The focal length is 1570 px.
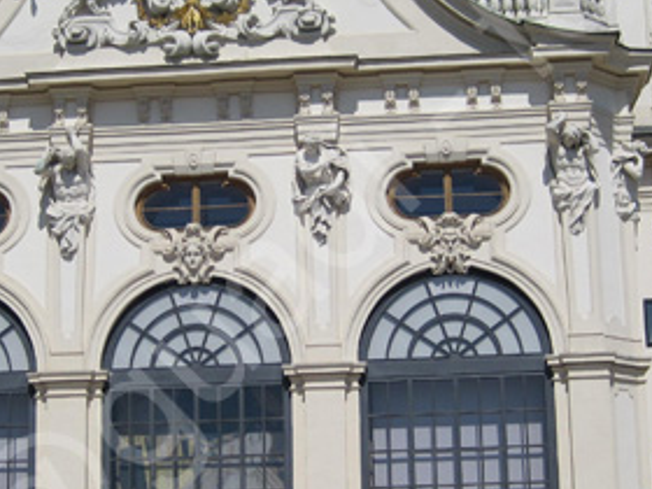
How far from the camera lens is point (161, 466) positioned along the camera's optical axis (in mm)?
24363

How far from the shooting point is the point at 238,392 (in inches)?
968

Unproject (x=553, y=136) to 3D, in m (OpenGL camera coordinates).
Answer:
(3.59, 1.71, -24.89)

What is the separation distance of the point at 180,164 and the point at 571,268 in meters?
6.45

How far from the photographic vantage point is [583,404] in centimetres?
2390

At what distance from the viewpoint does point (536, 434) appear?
24.3 m

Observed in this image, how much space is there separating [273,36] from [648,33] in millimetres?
8167

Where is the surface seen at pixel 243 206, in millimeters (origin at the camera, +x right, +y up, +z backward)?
(-1334, 618, -25393)

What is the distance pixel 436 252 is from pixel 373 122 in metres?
2.40

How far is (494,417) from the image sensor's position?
24.4 m

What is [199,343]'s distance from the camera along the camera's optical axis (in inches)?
976

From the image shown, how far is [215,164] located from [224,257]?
61.2 inches

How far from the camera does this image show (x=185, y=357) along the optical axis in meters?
24.7

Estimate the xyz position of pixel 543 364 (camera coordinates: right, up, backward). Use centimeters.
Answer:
(338, -186, -2436)

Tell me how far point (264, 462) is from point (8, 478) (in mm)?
4019

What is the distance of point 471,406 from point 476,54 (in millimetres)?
5655

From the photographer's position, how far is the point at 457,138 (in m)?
25.2

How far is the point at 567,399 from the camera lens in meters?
24.0
